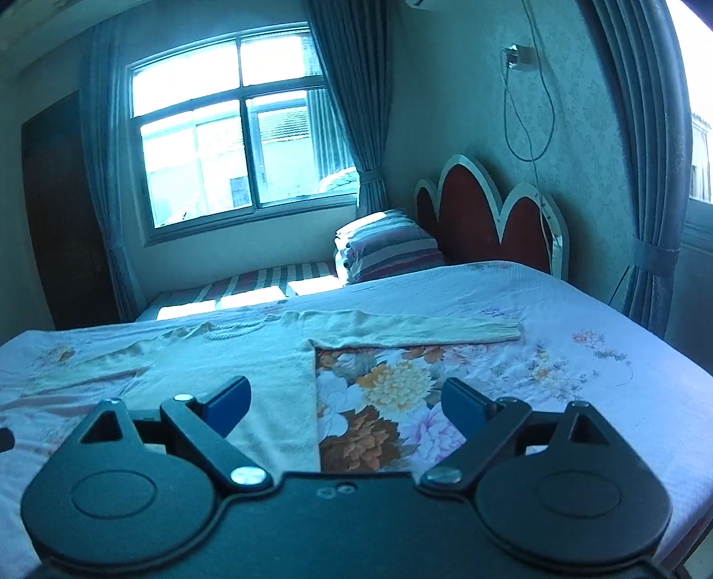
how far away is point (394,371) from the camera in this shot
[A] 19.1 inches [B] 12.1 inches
[A]

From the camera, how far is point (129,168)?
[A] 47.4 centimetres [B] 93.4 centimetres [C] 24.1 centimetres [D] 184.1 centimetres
[D]

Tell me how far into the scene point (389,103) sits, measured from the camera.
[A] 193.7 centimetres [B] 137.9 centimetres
[A]

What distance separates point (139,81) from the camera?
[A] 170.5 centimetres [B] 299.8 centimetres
[A]

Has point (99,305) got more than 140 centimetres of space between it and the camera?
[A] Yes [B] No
[A]

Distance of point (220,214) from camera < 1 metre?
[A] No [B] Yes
[A]

